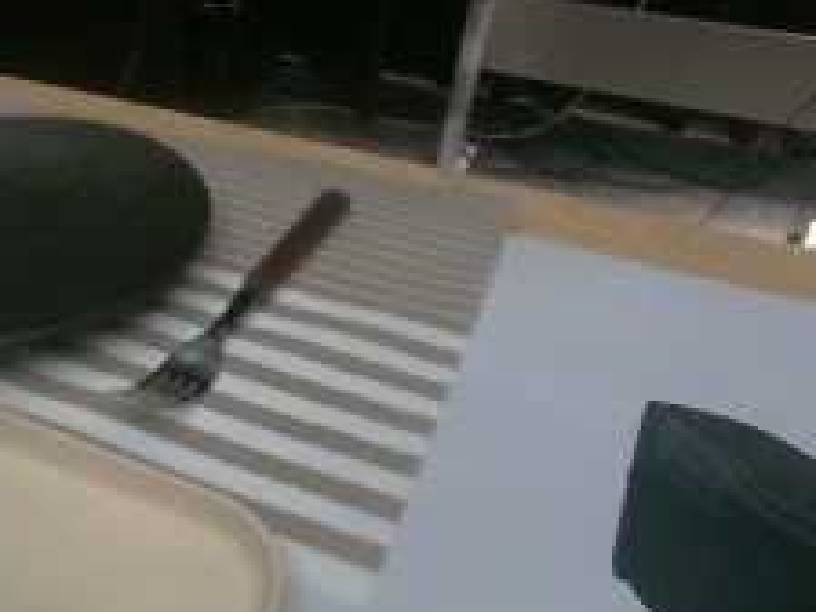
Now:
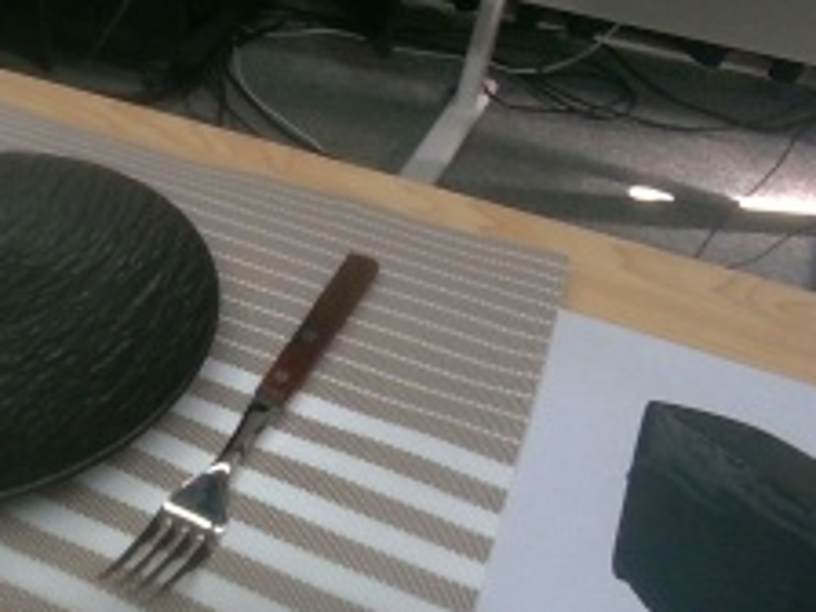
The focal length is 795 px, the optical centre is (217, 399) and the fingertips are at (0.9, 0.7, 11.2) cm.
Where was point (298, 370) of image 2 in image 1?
[279, 271]
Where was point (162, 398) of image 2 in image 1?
[158, 279]
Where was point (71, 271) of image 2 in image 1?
[84, 201]
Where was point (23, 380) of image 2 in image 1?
[43, 275]
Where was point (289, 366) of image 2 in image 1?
[270, 266]
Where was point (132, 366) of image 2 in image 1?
[136, 261]
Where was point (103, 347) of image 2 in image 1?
[111, 251]
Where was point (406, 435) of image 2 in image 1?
[373, 315]
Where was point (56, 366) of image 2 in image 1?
[71, 265]
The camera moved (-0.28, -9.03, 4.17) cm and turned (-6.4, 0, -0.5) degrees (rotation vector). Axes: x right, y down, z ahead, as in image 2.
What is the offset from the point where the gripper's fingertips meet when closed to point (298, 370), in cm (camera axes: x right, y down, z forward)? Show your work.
Match in image 1: (279, 271)
Lens distortion: small
With the camera's turn undone = (279, 271) rotated by (6.4, 0, 0.5) degrees = (282, 178)
Parallax in y = 178 - 370 = -192 px
Pixels from centre = 178 - 399 = -221 px
Depth = (focal length * move down - pixels from centre * move ahead) / parallax = (795 * (-9.03) - (-221) * 4.17) / (-192) = (-7178.85 - (-921.57)) / (-192) = -6257.28 / (-192) = 32.6 cm
Right of the camera = (x - centre x) * depth / focal length = (298 - 217) * 32.6 / 795 = 3.3 cm
Down from the camera = (y - centre y) * depth / focal length = (370 - 399) * 32.6 / 795 = -1.2 cm
From the fingertips = (right, down, depth) - fingertips = (3.3, -1.2, 32.6) - (0.9, 0.7, 11.2) = (2.4, -1.9, 21.4) cm
Is that point where the fingertips would close? no
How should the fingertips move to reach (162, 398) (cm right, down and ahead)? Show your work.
Match in image 1: (158, 279)
Lens distortion: small
With the camera's turn undone = (158, 279) rotated by (6.4, 0, 0.5) degrees = (158, 186)
Parallax in y = 186 - 398 = -212 px
Pixels from centre = 186 - 399 = -213 px
Depth = (focal length * move down - pixels from centre * move ahead) / parallax = (795 * (-9.03) - (-213) * 4.17) / (-212) = (-7178.85 - (-888.21)) / (-212) = -6290.64 / (-212) = 29.7 cm
Right of the camera = (x - centre x) * depth / focal length = (162 - 217) * 29.7 / 795 = -2.1 cm
Down from the camera = (y - centre y) * depth / focal length = (398 - 399) * 29.7 / 795 = 0.0 cm
From the fingertips = (right, down, depth) - fingertips = (-2.1, 0.0, 29.7) - (0.9, 0.7, 11.2) = (-3.0, -0.7, 18.5) cm
Is that point where the fingertips would close? no
